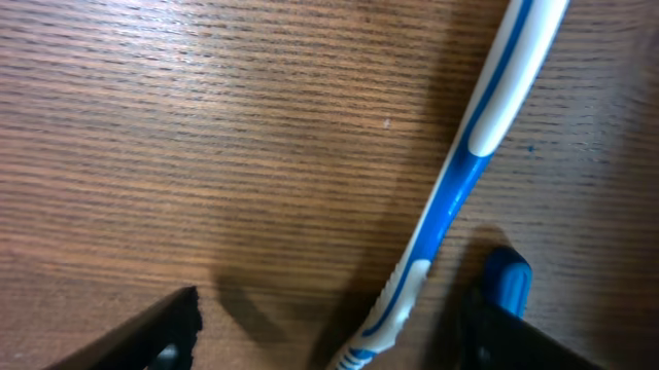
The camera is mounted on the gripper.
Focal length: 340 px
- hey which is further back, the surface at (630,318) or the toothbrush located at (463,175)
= surface at (630,318)
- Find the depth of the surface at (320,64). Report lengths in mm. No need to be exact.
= 82
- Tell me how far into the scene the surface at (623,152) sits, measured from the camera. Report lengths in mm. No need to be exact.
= 90
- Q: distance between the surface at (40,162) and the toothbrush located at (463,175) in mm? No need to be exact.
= 116
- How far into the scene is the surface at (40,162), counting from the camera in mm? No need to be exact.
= 93
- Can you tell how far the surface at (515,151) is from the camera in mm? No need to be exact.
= 91
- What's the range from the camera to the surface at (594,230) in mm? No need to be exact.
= 100
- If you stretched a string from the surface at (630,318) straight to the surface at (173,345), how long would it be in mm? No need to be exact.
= 144
